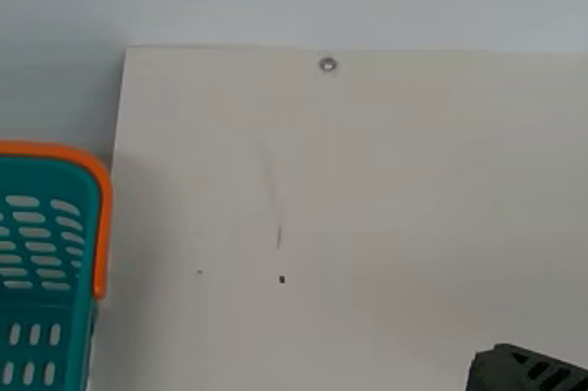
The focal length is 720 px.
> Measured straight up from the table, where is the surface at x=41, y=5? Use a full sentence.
Measured up from the table, the surface at x=41, y=5 is at 4.0 cm.
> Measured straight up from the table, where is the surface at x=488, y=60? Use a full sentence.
Relative to the table, the height of the surface at x=488, y=60 is 0.0 cm.
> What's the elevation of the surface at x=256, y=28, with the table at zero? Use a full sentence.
Measured up from the table, the surface at x=256, y=28 is at 2.0 cm.
